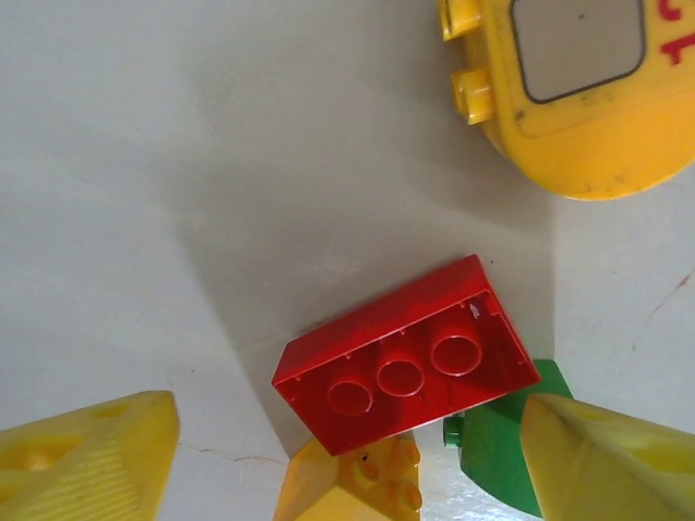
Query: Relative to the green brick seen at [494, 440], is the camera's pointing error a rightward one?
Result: No.
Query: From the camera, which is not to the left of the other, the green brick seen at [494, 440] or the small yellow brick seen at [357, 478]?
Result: The green brick.
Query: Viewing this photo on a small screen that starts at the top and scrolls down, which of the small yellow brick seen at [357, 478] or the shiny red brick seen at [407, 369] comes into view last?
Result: The small yellow brick.
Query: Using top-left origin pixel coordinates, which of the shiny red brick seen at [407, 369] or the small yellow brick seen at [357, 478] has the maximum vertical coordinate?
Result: The small yellow brick.
